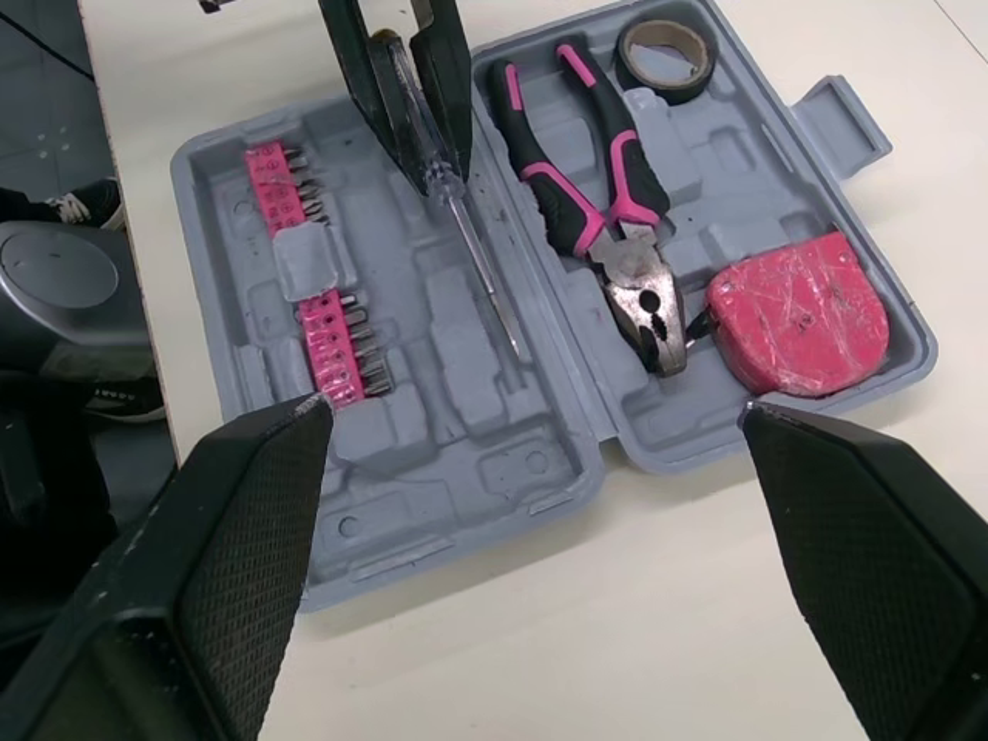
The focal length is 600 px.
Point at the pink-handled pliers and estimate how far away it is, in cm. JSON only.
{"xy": [636, 178], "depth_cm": 23.0}
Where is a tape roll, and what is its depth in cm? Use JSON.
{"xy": [667, 54], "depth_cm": 26.2}
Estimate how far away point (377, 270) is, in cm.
24.0
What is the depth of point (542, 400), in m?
0.214
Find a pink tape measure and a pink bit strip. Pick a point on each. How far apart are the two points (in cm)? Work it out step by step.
Pink tape measure: at (795, 318), depth: about 21.0 cm
Pink bit strip: at (329, 349), depth: about 21.8 cm
Difference across the image: about 16.6 cm
Depth difference = 21.8 - 21.0 = 0.8 cm
Total distance = sqrt(difference across the image^2 + depth difference^2) = sqrt(16.6^2 + 0.8^2) = 16.6 cm
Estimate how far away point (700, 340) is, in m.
0.226
